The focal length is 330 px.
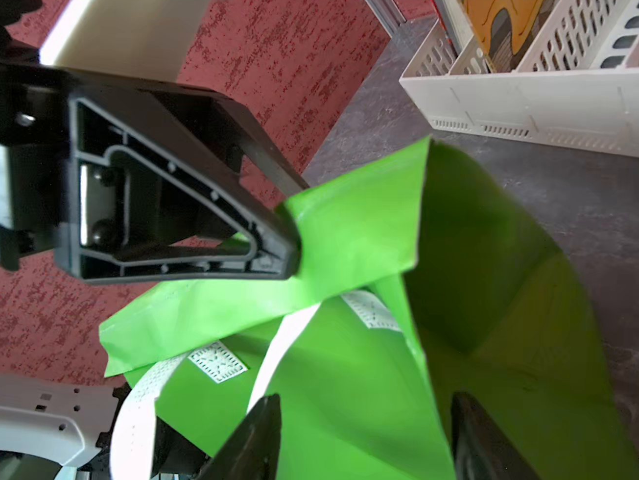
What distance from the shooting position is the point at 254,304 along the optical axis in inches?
5.17

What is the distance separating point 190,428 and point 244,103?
57.9 cm

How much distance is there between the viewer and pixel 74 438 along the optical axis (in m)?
0.372

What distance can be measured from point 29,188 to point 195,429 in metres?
0.147

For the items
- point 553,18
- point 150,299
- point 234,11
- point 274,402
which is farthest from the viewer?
point 234,11

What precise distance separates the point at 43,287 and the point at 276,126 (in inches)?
19.23

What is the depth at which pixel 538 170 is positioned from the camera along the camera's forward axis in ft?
0.986

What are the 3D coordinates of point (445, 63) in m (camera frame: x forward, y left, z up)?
(0.413, -0.169, 0.219)

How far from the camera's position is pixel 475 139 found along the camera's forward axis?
0.379m

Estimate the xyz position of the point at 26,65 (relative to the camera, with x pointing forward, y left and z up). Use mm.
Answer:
(113, 90, 51)

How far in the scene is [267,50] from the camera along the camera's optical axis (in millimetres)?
643

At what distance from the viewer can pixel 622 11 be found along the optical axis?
0.293 m

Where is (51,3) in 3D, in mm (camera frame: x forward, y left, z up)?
(513, 379, 317)

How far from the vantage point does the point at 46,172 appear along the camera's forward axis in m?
0.125

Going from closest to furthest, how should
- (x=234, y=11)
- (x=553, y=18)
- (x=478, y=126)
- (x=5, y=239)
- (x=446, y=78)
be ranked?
(x=5, y=239), (x=553, y=18), (x=446, y=78), (x=478, y=126), (x=234, y=11)

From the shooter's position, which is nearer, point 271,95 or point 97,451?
point 97,451

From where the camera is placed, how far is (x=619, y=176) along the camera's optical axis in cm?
24.3

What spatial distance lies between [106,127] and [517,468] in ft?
0.472

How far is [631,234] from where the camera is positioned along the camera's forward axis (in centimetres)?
22.2

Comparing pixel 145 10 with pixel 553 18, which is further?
pixel 553 18

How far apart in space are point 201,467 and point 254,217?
0.459 m

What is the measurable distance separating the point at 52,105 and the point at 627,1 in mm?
477

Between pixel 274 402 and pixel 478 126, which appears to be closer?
pixel 274 402
